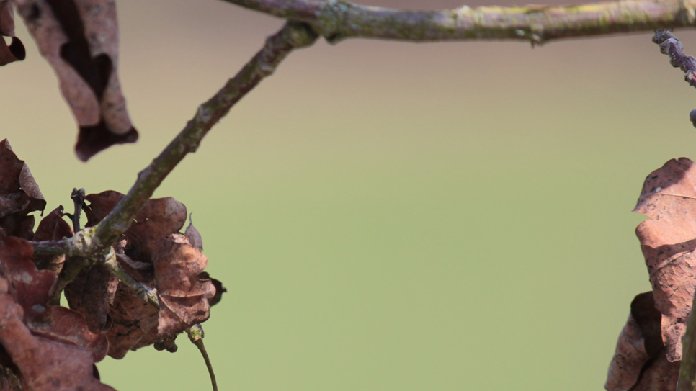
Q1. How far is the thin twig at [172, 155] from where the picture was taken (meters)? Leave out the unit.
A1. 0.324

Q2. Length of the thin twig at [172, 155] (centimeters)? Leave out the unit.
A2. 8.7

